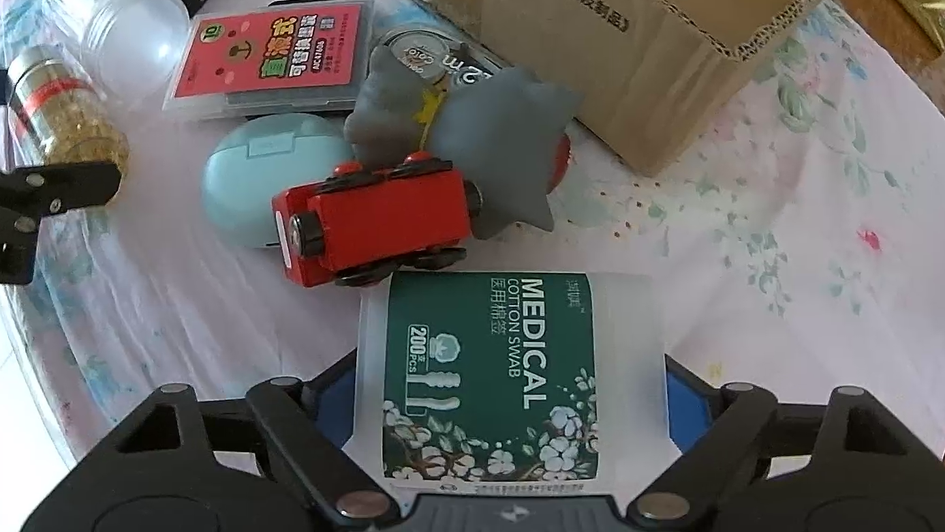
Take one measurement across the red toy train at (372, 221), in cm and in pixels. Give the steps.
True span ≈ 2.8 cm
Opposite edges: (362, 166), (383, 276)
Span in pixels = √((383 - 362)² + (276 - 166)²) = 112 px
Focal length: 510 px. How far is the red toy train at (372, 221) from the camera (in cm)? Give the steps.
Distance from the camera = focal length · true span / span in pixels = 510 · 2.8 / 112 = 12.8 cm
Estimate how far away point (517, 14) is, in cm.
18.2
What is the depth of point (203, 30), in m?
0.18
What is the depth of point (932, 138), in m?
0.27
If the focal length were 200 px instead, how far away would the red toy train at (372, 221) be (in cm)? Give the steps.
Distance from the camera = focal length · true span / span in pixels = 200 · 2.8 / 112 = 5.0 cm
